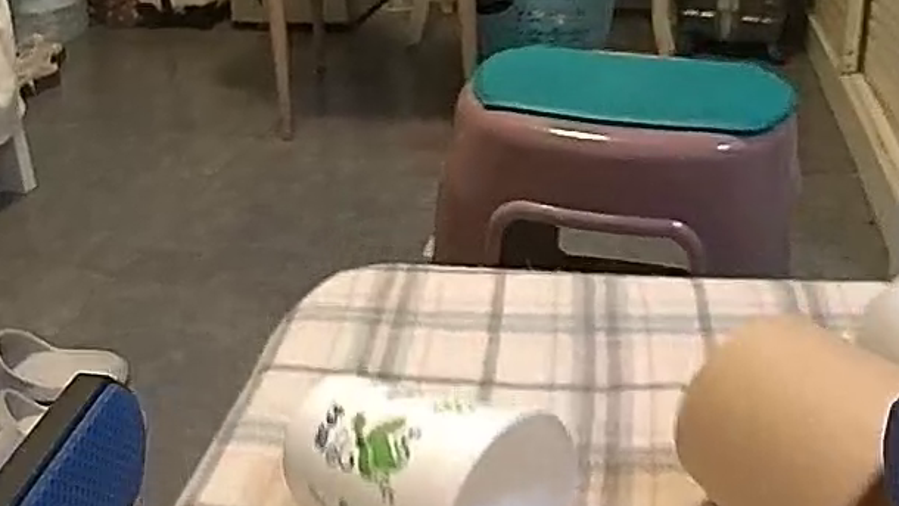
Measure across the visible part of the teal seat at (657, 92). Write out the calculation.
Physical span ≈ 30.9 cm
Opposite edges: (474, 77), (795, 104)
Apparent span = √((795 − 474)² + (104 − 77)²) = 322 px
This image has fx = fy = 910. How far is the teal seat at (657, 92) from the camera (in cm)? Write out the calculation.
Depth = focal length × physical span ÷ apparent span = 910 × 30.9 ÷ 322 = 87.3 cm
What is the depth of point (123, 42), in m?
2.610
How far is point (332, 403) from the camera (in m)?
0.295
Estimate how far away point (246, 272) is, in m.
1.439
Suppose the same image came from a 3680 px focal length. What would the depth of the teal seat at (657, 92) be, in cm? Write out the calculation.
Depth = focal length × physical span ÷ apparent span = 3680 × 30.9 ÷ 322 = 353.1 cm
